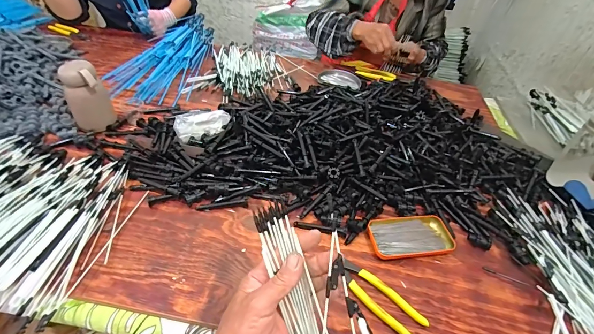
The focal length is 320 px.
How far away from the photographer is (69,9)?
109.0 cm

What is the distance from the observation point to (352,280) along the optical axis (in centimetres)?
49.5

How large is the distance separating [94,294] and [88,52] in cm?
82.4

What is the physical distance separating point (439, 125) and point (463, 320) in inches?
17.71

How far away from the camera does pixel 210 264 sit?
0.505 metres

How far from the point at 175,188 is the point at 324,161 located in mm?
293

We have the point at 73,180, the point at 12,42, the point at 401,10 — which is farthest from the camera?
the point at 401,10

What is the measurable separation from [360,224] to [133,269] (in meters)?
0.373

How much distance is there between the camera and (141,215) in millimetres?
557

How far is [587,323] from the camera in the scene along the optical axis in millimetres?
471

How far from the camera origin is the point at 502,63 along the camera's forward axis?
4.349ft

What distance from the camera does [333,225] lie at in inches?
22.29

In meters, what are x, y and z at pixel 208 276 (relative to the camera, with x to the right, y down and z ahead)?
(-0.137, 0.171, 0.489)

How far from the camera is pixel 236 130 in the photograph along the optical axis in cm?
68.1

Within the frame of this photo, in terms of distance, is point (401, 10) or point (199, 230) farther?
point (401, 10)

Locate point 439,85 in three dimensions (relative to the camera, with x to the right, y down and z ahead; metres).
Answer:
(0.471, -0.271, 1.046)

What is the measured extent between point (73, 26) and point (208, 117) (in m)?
0.799

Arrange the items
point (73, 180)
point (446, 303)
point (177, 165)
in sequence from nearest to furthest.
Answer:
point (446, 303) → point (73, 180) → point (177, 165)

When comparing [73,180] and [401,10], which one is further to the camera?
[401,10]

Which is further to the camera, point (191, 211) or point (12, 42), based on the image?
point (12, 42)

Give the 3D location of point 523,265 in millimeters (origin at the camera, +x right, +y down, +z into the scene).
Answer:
(399, 174, 556)

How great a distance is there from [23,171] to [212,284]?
386mm

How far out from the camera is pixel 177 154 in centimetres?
63.4
